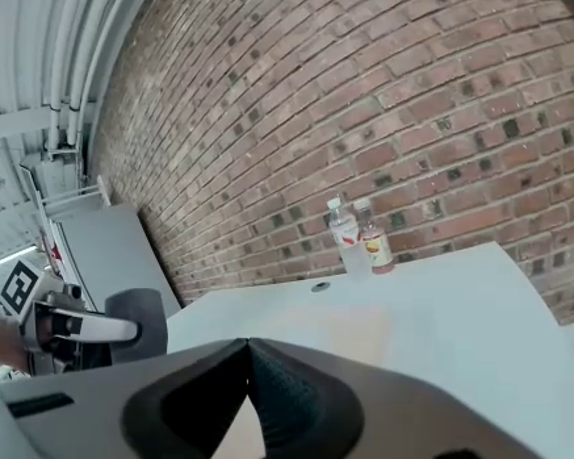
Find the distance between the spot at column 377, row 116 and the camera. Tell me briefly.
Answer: Somewhere near 47.0 cm.
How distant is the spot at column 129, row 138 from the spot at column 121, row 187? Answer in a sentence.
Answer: That's roughly 50.2 cm.
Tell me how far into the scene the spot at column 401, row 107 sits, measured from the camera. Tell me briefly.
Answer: Estimated at 43.8 cm.
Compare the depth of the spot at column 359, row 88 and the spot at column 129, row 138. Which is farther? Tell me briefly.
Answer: the spot at column 129, row 138
